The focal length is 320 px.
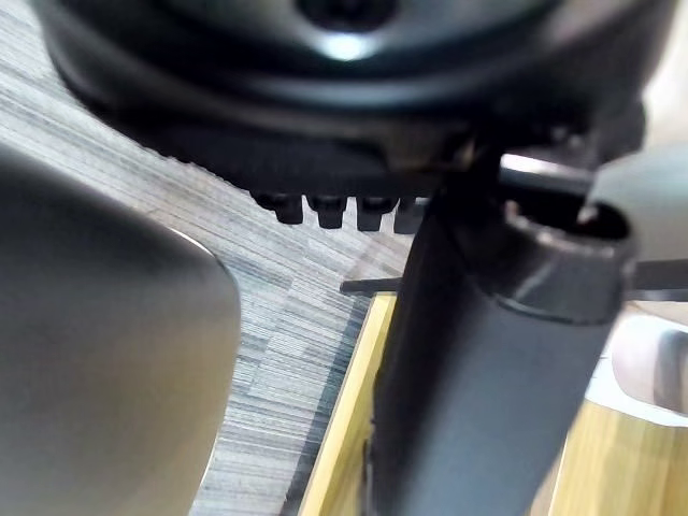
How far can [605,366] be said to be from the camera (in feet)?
0.749

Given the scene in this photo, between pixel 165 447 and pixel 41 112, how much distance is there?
1.814 ft

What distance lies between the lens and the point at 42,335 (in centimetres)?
8.8

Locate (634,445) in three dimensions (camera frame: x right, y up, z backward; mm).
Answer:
(269, -165, -304)

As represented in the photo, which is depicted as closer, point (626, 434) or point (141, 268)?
point (141, 268)

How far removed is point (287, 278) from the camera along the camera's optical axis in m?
0.602

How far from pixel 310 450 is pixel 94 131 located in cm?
64.7

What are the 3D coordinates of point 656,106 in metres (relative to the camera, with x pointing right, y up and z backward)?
(0.478, 0.268, -0.499)

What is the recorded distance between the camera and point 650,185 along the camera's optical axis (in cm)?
52.3

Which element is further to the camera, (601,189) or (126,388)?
(601,189)

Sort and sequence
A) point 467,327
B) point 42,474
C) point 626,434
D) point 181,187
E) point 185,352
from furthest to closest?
point 181,187
point 626,434
point 185,352
point 42,474
point 467,327

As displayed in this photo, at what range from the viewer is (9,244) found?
8.3cm

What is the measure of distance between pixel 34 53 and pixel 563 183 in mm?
673

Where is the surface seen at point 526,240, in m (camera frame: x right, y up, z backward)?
(0.020, 0.004, -0.037)

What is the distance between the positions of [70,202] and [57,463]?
8.0 centimetres

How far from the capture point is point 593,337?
39 mm

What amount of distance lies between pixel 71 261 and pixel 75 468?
0.062 m

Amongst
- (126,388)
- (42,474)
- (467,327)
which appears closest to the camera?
(467,327)

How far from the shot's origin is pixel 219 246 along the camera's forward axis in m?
0.544

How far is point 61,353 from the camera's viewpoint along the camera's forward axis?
92mm

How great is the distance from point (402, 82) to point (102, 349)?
0.120 metres

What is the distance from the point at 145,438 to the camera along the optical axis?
119mm

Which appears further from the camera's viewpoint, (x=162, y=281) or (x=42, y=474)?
(x=162, y=281)
